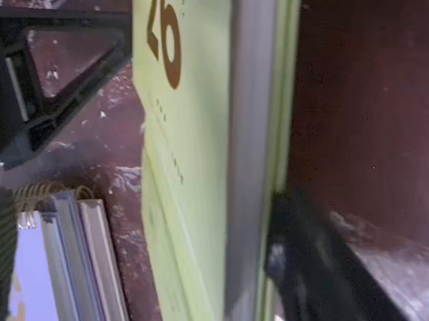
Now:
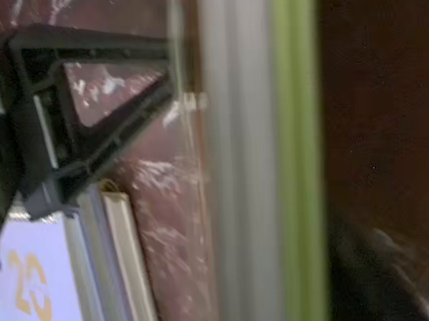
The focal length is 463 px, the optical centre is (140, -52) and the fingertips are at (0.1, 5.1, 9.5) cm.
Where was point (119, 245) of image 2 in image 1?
[94, 249]
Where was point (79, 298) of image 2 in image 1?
[56, 302]
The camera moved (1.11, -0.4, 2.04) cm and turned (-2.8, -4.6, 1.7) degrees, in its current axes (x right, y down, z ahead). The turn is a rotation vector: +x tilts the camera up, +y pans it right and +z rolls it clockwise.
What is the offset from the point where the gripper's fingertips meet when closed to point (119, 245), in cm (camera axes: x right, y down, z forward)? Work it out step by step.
Match in image 1: (94, 249)
Lens distortion: small
With the camera's turn undone = (94, 249) rotated by (2.8, 4.6, -1.7) degrees = (140, 217)
Disparity in y = 217 - 245 = -28 px
Pixels from centre = 217 - (-52) = 269 px
Depth = (focal length * move down - pixels from centre * move ahead) / disparity = (463 * (-0.4) - 269 * 2.04) / (-28) = (-185.2 - 548.76) / (-28) = -733.96 / (-28) = 26.2 cm
Right of the camera ≈ -1.2 cm
Down from the camera ≈ 15.7 cm
From the fingertips = (right, down, depth) - fingertips = (-1.2, 15.7, 26.2) - (0.1, 5.1, 9.5) = (-1.3, 10.6, 16.7) cm
Between the fingers? no
